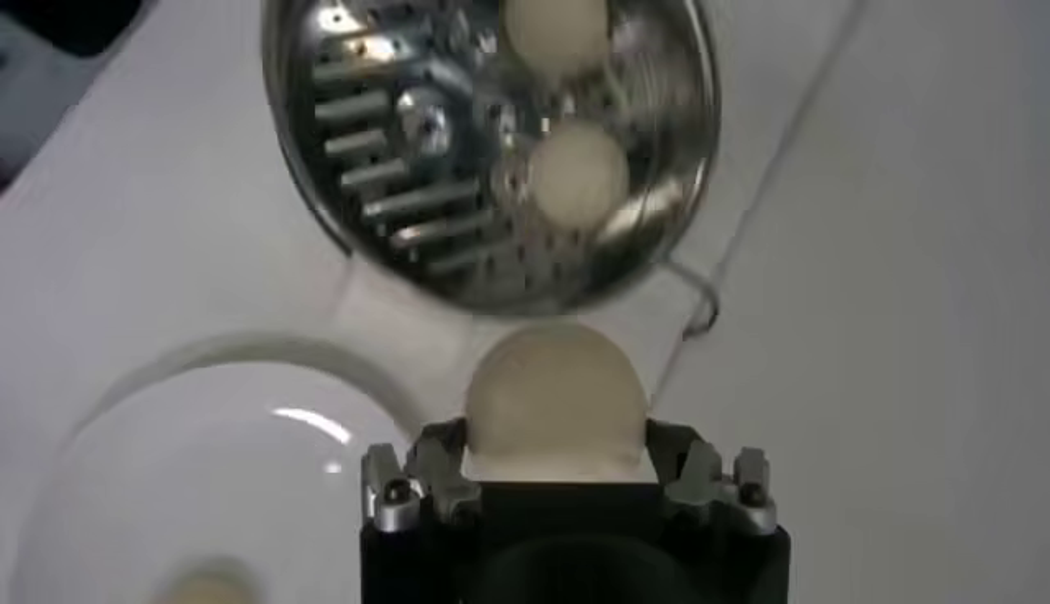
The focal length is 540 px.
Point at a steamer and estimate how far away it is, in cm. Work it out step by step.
Location: (494, 150)
Edges: (289, 168), (711, 168)
Size in pixels = 711 - 289 = 422 px
True size ~ 27.8 cm
Distance = focal length * true size / size in pixels = 540 * 27.8 / 422 = 35.6 cm
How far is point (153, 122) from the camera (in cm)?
44.2
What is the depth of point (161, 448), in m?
0.44
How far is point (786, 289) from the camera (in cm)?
68.4
